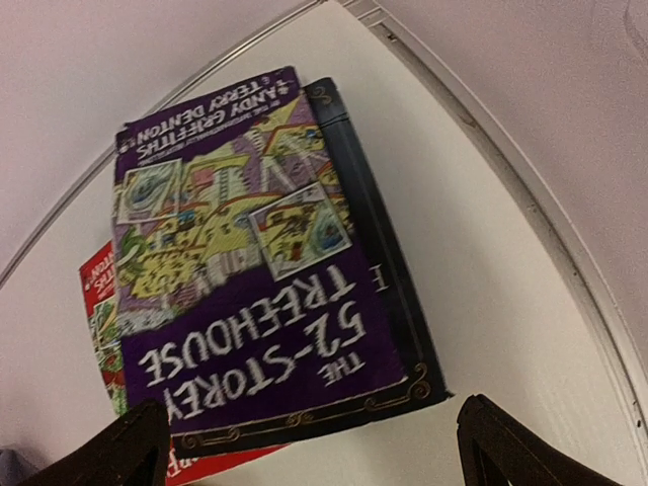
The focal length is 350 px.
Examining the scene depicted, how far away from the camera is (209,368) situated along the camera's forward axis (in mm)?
149

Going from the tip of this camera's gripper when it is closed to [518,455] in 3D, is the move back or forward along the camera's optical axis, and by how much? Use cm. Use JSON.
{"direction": "back", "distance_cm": 3.5}

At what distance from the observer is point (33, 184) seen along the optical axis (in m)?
0.33

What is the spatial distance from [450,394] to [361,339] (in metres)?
0.06

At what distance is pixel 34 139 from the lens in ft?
0.94

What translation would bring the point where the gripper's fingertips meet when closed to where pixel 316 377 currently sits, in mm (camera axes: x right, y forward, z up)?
(-2, 50, -7)

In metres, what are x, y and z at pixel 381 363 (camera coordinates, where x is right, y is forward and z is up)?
(0.028, 0.142, -0.052)

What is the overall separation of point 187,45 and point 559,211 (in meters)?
0.35

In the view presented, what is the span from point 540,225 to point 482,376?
9.0 centimetres

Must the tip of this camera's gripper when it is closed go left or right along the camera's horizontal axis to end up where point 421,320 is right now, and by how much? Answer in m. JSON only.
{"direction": "right", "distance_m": 0.050}

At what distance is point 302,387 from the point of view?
0.14 metres

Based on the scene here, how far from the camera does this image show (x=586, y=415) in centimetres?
13.2

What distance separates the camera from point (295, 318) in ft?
0.50

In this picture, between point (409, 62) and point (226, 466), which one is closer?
point (226, 466)

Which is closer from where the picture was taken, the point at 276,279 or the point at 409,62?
the point at 276,279

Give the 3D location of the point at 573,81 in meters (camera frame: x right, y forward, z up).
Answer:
(0.112, 0.112, 0.071)

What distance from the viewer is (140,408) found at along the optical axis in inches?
3.18

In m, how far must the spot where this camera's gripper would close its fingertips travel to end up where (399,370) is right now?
0.06

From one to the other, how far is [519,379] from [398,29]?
10.19 inches

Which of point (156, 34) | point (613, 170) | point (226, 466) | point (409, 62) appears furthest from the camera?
point (156, 34)

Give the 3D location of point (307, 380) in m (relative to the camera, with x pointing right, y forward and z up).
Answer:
(-0.004, 0.144, -0.059)

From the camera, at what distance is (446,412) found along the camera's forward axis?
0.16 metres

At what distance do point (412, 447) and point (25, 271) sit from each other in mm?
483

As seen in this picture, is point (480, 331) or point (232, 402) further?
point (480, 331)

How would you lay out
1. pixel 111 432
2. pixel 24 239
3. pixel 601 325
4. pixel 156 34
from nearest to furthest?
pixel 111 432
pixel 601 325
pixel 156 34
pixel 24 239

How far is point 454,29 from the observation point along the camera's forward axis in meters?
0.18

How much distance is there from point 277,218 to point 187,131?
8.9 centimetres
